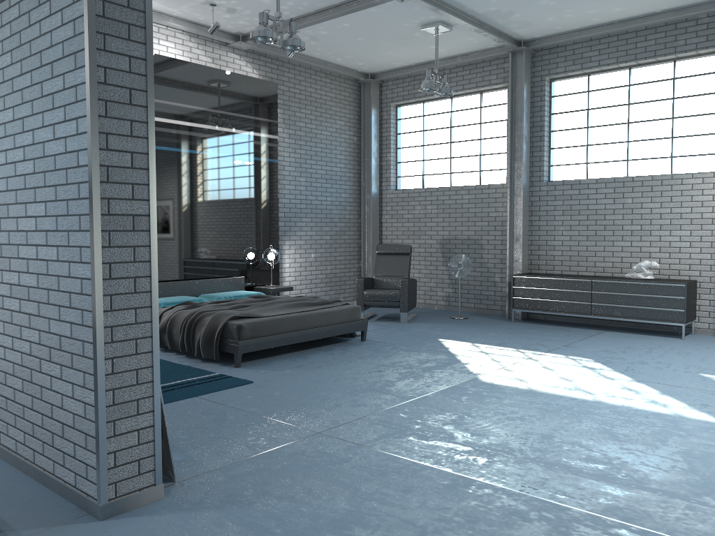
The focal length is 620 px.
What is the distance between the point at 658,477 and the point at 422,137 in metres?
8.03

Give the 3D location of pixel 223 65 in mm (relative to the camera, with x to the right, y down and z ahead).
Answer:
(-1865, -2819, 8635)

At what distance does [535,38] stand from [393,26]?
6.87ft

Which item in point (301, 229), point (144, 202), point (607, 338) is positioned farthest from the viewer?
point (301, 229)

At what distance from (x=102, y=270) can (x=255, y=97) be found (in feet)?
21.7

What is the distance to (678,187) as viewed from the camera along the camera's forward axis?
7.82 metres

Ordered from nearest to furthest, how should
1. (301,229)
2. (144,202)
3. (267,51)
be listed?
(144,202), (267,51), (301,229)

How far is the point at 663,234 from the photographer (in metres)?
7.96

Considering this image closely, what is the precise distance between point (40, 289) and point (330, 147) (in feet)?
25.0

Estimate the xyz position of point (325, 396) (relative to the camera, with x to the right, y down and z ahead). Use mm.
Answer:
(-255, 1012, 4862)

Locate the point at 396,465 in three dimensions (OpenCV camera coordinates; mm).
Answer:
(215, 1096, 3428)

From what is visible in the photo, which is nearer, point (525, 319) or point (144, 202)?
point (144, 202)

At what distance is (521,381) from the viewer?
5343 mm

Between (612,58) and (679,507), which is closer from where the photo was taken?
(679,507)

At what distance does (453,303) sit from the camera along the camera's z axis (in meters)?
10.1

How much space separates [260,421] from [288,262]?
221 inches

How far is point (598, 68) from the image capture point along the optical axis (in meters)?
8.43

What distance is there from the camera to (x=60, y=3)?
282 centimetres

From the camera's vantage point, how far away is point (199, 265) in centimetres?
828

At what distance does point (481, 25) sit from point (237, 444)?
6439 mm

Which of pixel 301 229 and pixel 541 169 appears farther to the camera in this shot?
pixel 301 229

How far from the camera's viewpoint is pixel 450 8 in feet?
24.5

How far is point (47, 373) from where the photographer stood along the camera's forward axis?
3.09 meters
